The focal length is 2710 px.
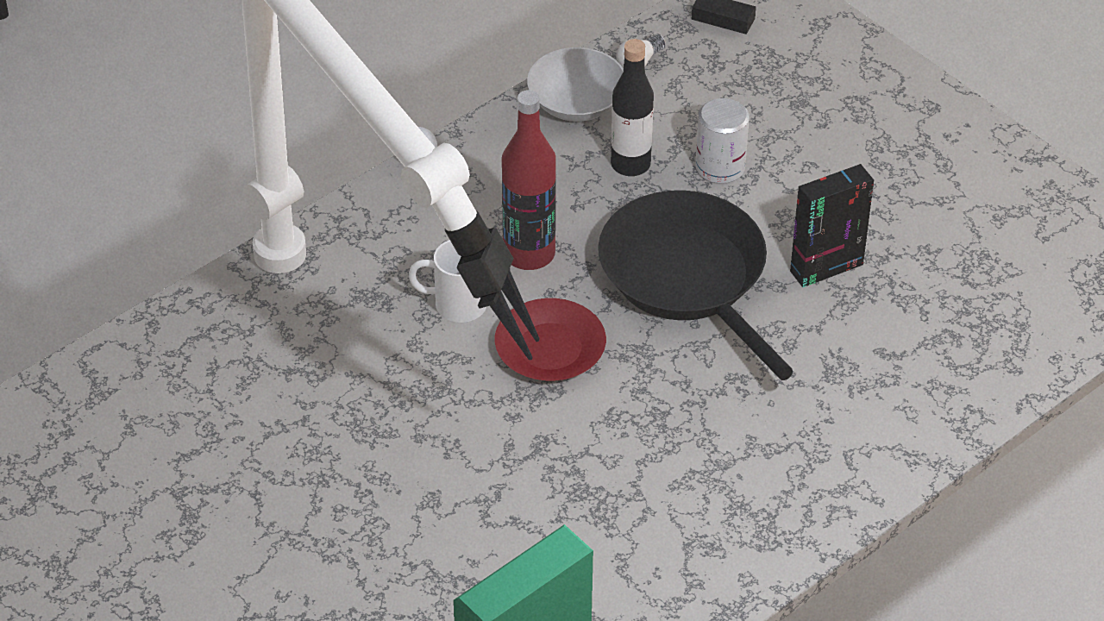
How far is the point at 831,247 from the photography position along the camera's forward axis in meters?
3.826

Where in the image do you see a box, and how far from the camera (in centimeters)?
(724,14), 422.2 centimeters

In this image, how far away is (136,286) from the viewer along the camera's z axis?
4792 mm

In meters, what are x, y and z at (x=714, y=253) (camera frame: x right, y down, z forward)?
(0.234, -0.083, 3.902)

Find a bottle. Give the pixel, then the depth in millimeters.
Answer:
(632, 115), 3923 millimeters

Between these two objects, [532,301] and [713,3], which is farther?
[713,3]

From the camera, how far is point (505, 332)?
148.86 inches

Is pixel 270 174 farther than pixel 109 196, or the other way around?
pixel 109 196

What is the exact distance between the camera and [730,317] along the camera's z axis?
3.755 meters

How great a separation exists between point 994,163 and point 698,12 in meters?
0.535

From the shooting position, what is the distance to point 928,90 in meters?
4.143

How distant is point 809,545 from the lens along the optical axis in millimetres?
3546

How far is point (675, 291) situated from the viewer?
3.850 meters

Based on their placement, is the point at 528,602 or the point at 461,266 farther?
the point at 461,266

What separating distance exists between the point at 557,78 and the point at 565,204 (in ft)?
0.855

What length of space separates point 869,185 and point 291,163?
154.6cm

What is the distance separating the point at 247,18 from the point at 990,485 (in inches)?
63.87

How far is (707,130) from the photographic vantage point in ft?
12.905

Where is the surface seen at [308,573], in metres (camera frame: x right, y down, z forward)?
(-0.316, 0.341, 3.512)
